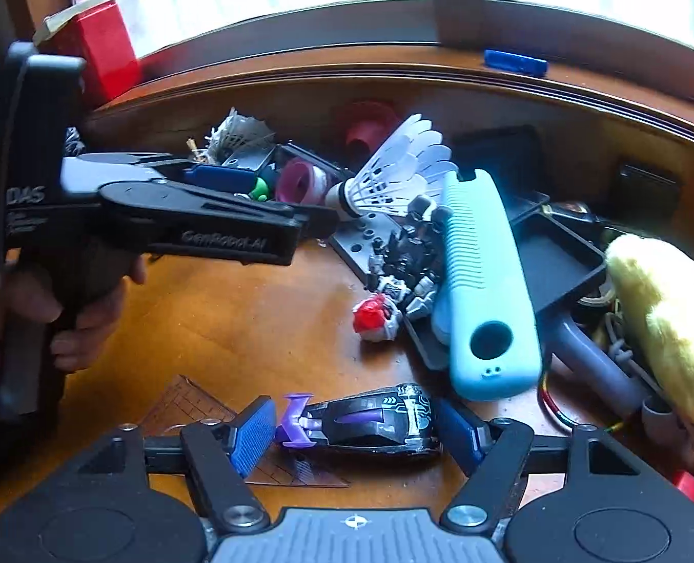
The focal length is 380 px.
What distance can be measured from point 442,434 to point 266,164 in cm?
27.0

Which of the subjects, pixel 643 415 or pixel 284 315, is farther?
pixel 284 315

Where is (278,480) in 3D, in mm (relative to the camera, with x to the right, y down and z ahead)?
(-31, 88, 153)

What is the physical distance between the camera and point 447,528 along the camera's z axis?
0.173 ft

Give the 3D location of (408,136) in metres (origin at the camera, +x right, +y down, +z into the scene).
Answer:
(0.034, -0.081, 0.200)

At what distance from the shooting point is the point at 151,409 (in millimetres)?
189

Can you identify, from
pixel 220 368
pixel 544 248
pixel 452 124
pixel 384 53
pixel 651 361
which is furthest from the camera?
pixel 384 53

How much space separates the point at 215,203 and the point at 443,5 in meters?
0.29

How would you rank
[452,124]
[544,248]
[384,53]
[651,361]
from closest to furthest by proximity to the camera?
[651,361]
[544,248]
[452,124]
[384,53]

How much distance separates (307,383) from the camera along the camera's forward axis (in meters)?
0.19

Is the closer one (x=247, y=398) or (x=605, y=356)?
(x=605, y=356)

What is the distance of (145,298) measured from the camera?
0.855 feet

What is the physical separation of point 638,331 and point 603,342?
0.87 inches

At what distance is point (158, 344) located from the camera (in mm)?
225

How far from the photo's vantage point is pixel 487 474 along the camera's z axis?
0.07m

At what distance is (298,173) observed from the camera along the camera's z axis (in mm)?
266

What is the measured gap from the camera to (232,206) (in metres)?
0.15

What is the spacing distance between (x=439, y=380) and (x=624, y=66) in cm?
30.3

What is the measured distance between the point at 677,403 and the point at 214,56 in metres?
0.63

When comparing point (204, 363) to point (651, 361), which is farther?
point (204, 363)

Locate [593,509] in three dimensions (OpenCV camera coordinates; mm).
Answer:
(44, 39, 48)

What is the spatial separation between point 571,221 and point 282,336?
18.0 centimetres

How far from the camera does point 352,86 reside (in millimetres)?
273
